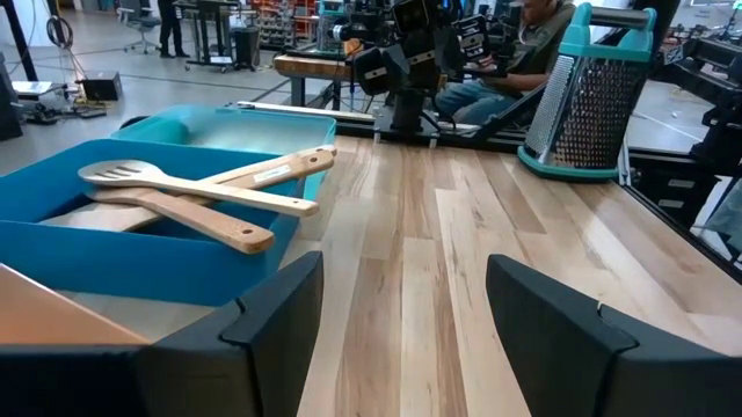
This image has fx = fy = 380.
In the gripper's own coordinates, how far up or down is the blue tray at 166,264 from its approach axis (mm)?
85 mm down

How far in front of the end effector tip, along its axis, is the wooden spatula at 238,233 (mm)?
around 160 mm

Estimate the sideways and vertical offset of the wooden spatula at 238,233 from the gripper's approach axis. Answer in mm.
112 mm left; 55 mm down

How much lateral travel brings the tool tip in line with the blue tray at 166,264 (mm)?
175 mm left

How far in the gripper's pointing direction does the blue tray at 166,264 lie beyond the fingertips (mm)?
around 167 mm

